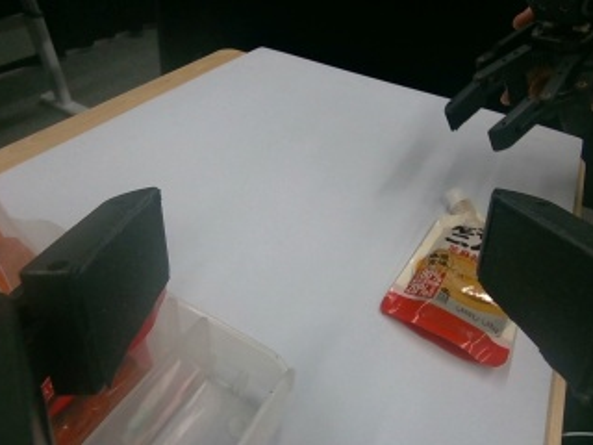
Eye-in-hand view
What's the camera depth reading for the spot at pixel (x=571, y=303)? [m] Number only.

0.07

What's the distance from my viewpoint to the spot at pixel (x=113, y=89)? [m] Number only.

1.97

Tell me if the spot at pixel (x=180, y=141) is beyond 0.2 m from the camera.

Yes

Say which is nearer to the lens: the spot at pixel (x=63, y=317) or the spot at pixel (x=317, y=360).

spot at pixel (x=63, y=317)

